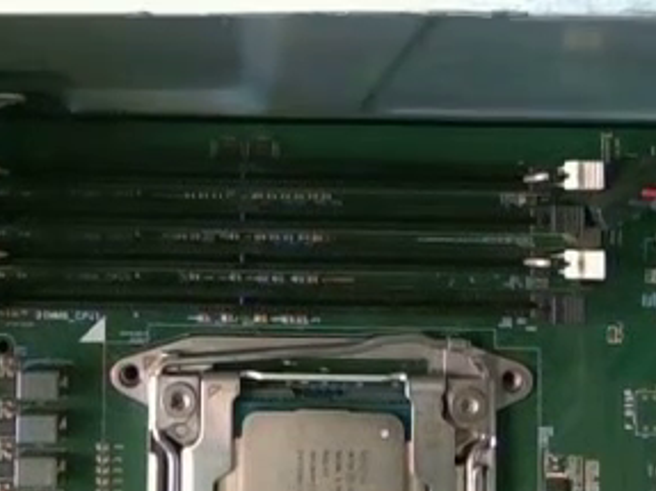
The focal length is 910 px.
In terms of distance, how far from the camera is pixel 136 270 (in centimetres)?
22.2

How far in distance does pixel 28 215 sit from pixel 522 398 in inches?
5.06

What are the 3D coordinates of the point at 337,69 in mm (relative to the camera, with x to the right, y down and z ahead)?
(2, -33, 171)

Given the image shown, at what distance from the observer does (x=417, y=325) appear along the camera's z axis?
0.23m

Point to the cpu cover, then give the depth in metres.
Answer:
(465, 423), 0.223 metres

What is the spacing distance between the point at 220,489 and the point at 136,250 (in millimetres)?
61

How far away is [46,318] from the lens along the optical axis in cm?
22.2

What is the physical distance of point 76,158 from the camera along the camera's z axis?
221 mm

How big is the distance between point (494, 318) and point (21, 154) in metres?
0.12

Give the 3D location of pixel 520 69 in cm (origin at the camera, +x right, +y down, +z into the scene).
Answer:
(3.5, -3.2, 16.9)

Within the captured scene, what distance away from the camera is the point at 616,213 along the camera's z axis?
22.0 centimetres

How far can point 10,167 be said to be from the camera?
0.720 ft

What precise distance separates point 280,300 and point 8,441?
0.07 m

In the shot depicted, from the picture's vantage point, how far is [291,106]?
210 millimetres

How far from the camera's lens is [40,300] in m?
0.22
